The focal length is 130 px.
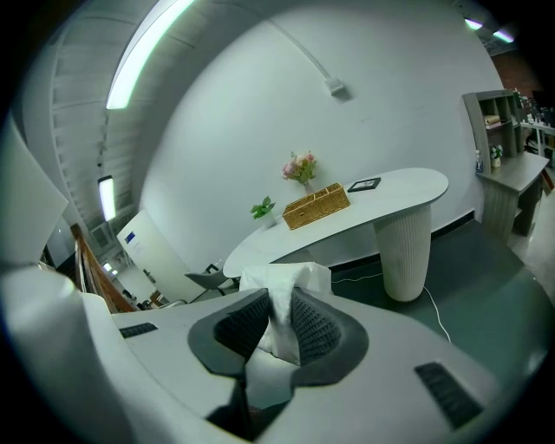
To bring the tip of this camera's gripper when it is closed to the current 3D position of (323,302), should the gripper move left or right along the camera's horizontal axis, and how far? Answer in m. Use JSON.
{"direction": "right", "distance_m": 0.038}

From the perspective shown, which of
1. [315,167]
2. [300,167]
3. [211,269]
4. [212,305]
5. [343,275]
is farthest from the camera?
[211,269]

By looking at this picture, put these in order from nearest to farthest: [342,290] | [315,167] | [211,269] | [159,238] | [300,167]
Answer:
[300,167] < [315,167] < [342,290] < [211,269] < [159,238]

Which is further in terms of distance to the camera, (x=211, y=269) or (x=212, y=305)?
(x=211, y=269)

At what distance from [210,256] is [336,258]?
63.61 inches

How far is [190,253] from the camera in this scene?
1872 millimetres

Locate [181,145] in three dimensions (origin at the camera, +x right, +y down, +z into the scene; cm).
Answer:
(-99.3, -79.8, 103.3)

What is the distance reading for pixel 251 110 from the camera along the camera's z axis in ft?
2.49

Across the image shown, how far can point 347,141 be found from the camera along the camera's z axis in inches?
27.67

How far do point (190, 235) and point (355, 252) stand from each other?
2.01m

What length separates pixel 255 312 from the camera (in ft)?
0.28

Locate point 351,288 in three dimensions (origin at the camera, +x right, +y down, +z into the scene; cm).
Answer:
(63.7, 57.2, 99.1)

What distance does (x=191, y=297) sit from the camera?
7.456ft

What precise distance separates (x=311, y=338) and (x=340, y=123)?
99.6 cm

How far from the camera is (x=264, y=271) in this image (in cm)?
12.2

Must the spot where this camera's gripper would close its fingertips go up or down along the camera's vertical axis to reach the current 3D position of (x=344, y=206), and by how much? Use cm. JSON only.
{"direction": "up", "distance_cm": 12.7}

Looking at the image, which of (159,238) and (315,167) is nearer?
(315,167)

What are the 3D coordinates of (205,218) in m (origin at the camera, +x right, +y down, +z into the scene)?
(-0.832, -0.049, 1.374)

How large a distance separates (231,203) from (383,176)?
46.45 inches

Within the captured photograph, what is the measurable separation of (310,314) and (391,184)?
69.0cm

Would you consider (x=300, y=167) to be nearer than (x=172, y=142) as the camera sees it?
Yes

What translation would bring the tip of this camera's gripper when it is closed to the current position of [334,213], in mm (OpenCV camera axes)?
(257, -96, 456)

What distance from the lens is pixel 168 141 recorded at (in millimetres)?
1055

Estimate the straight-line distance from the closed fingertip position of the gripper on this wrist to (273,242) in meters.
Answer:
0.56

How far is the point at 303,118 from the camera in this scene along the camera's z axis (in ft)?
2.33

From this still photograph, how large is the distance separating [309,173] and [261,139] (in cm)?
44.6

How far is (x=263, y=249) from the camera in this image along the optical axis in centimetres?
65.9
